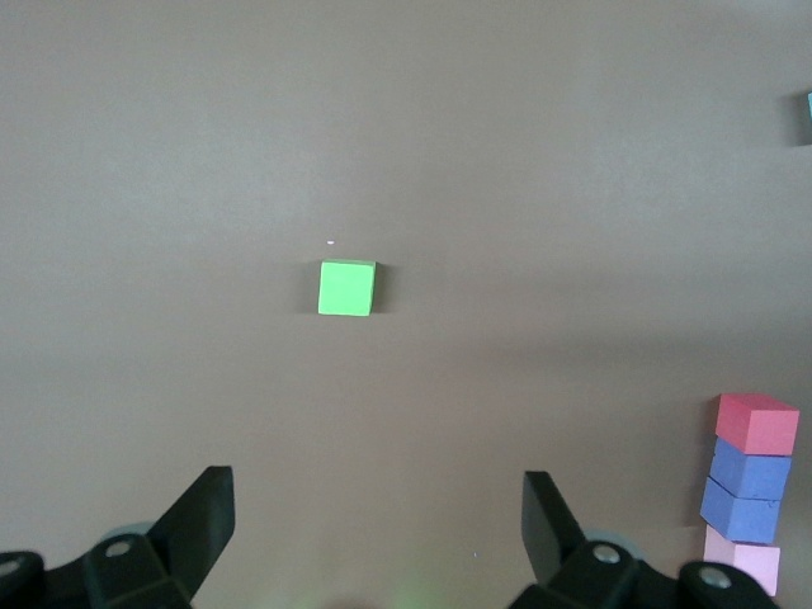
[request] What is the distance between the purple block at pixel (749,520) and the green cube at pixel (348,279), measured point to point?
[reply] About 603 mm.
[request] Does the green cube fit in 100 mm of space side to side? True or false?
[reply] True.
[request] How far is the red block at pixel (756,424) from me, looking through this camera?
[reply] About 604 mm.
